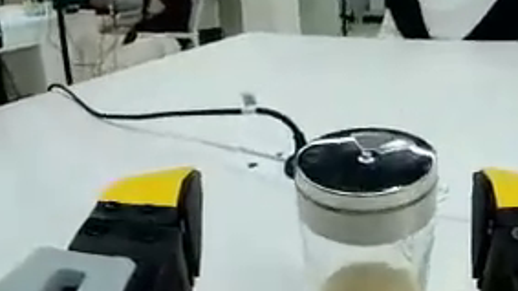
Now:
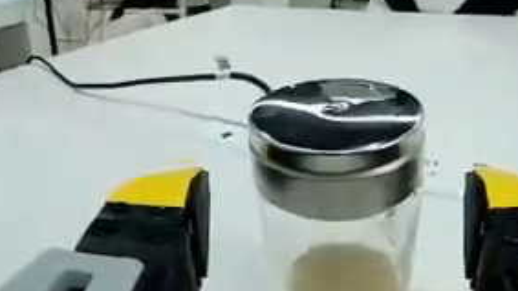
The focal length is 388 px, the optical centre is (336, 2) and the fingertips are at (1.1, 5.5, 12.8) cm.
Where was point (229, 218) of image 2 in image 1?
[274, 246]
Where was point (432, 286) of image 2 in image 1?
out of view
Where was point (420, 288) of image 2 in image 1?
out of view
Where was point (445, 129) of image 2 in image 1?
[457, 151]
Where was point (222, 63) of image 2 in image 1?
[248, 99]
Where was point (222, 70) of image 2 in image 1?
[248, 105]
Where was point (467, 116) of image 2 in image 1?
[479, 140]
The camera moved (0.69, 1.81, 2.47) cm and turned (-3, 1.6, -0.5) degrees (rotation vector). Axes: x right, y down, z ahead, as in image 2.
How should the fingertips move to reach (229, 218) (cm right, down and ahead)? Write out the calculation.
In image 1: (274, 246)
Lens distortion: too large to triangulate
Estimated depth ~ 22.0 cm
Right of the camera ~ -7.0 cm
Down from the camera ~ 14.3 cm
Offset = (right, down, depth) - fingertips = (-7.0, 14.3, 22.0) - (1.1, 5.5, 12.8) = (-8.1, 8.8, 9.2) cm
Between the fingers? no
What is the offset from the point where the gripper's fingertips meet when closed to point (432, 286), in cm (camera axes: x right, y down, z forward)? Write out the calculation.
In image 1: out of view, so can't triangulate
Estimated depth ~ 15.7 cm
Right of the camera ~ 5.0 cm
Down from the camera ~ 14.8 cm
Offset = (right, down, depth) - fingertips = (5.0, 14.8, 15.7) - (1.1, 5.5, 12.8) = (3.9, 9.3, 2.9) cm
Between the fingers? no
